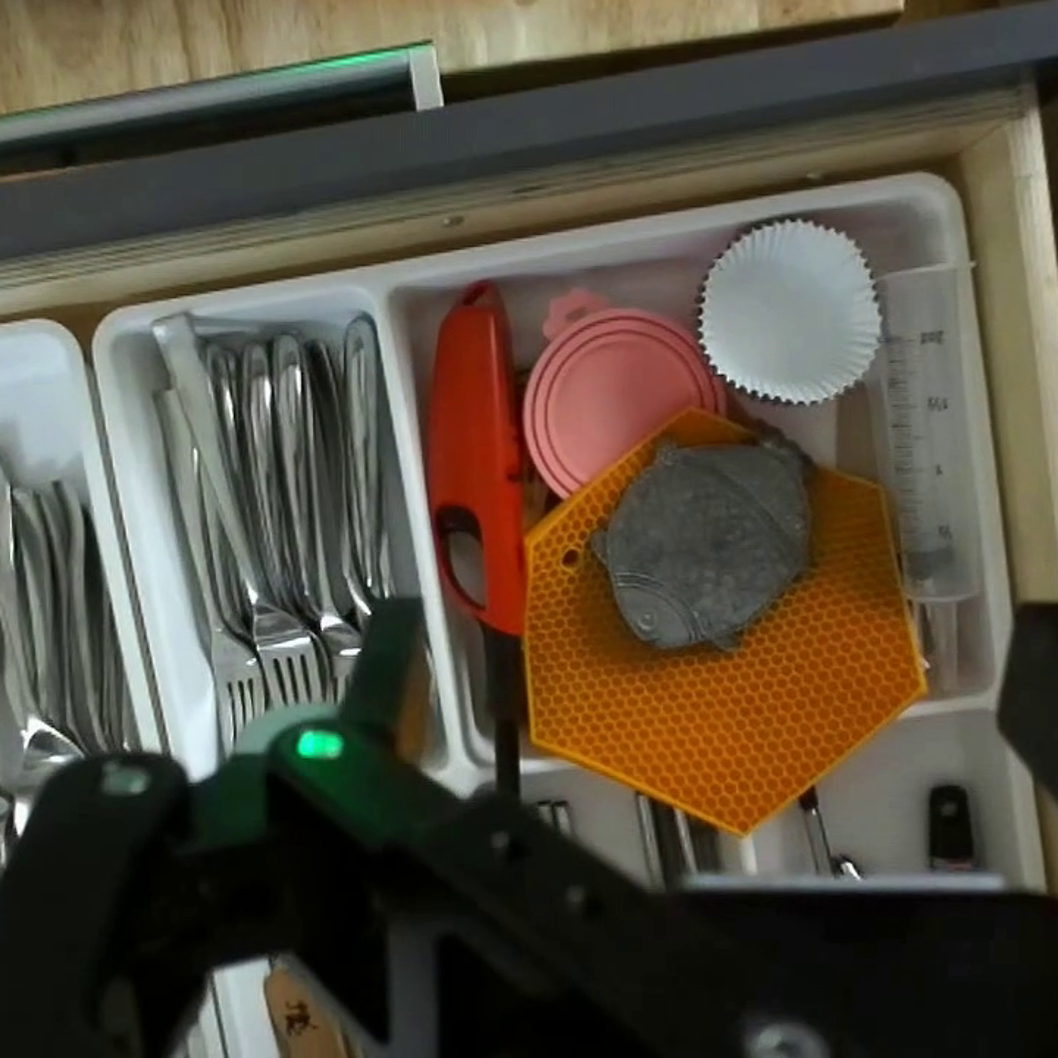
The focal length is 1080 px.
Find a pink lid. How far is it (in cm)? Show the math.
Location: (612, 388)
Edge pixels: (522, 418), (689, 329)
Size in pixels = √((689 - 522)² + (418 - 329)²) = 189 px
True size ≈ 8.3 cm
Distance from the camera = focal length · true size / size in pixels = 1080 · 8.3 / 189 = 47.4 cm
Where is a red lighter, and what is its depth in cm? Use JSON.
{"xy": [473, 443], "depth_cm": 46.2}
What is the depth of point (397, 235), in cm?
43.7
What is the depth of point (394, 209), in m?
0.413
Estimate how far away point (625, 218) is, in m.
0.462
